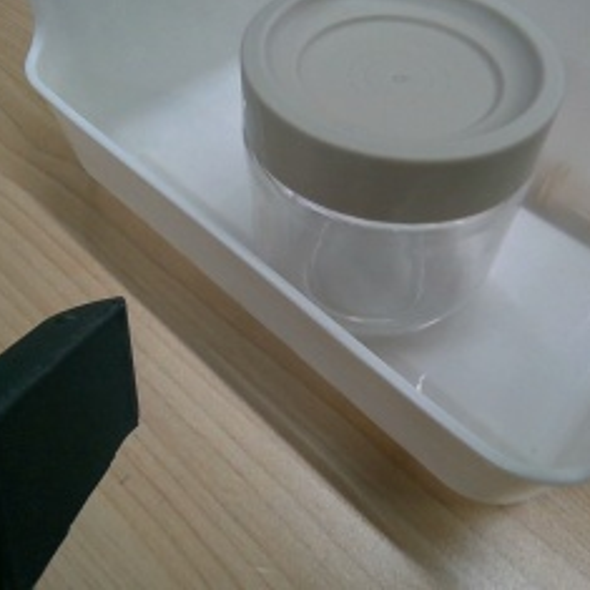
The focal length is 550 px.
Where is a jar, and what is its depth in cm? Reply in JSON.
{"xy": [400, 79], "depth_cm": 13.7}
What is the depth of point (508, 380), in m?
0.183
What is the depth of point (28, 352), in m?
0.070
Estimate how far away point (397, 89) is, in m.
0.135
